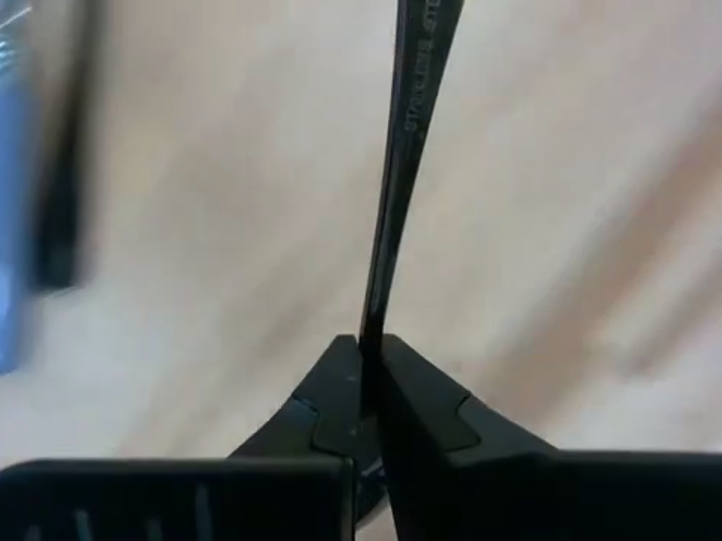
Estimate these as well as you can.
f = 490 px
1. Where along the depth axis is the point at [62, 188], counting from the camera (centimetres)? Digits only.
13.3
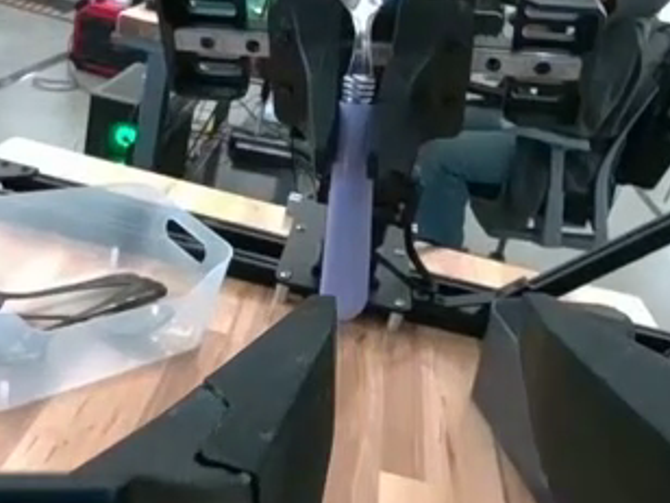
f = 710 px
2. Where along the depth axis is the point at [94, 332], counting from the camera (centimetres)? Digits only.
48.2
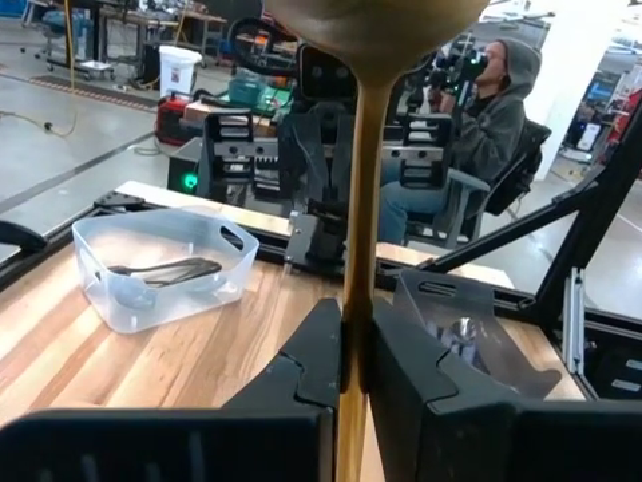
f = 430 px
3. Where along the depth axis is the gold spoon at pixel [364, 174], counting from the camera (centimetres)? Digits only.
8.9
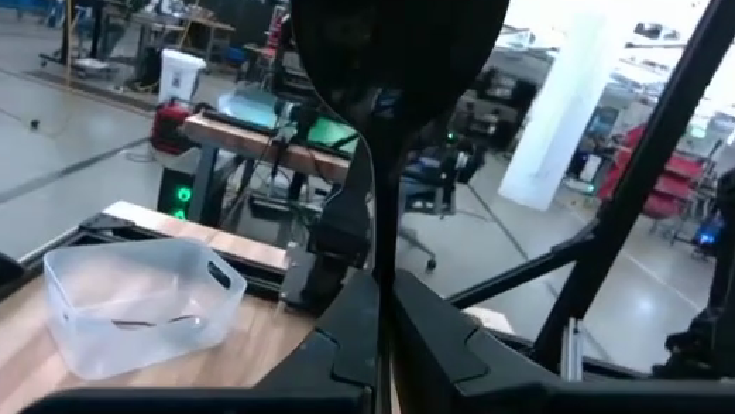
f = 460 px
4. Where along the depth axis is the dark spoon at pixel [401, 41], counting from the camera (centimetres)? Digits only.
9.6
